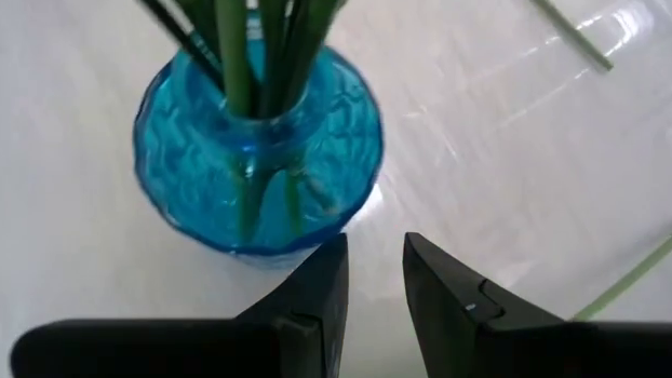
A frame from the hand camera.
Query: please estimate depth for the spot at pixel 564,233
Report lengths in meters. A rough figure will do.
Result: About 0.18 meters from the camera.
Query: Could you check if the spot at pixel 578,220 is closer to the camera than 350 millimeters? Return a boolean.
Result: true
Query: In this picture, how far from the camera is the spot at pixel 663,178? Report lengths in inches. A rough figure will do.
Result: 8 inches from the camera.
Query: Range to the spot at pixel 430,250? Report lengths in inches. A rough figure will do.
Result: It's about 4 inches away.
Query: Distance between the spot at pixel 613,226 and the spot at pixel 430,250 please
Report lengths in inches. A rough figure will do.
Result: Looks like 6 inches.
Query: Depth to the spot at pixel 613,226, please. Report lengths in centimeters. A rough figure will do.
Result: That's 19 centimeters.
